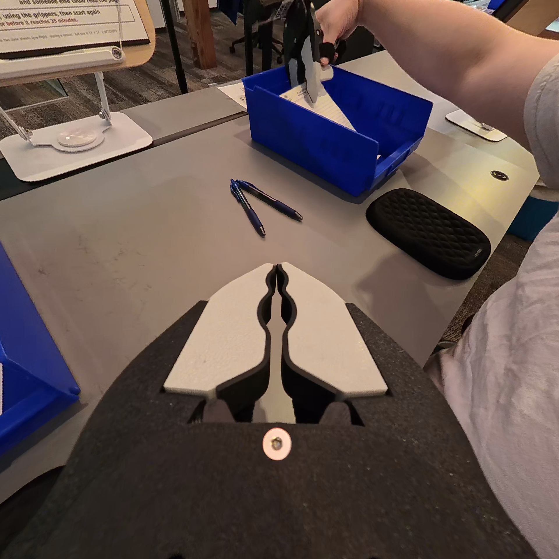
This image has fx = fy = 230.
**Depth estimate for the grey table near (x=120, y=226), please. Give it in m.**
0.343 meters.

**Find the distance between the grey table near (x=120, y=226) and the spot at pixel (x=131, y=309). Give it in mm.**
Around 143 millimeters, point to point.

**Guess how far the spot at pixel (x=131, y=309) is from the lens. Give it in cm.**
I'd estimate 27.6 centimeters.

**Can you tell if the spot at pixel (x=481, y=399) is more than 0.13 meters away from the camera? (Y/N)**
Y

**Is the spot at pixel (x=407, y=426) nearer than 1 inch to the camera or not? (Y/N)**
N

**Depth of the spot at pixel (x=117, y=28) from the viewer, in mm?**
Roughly 337 millimeters from the viewpoint.

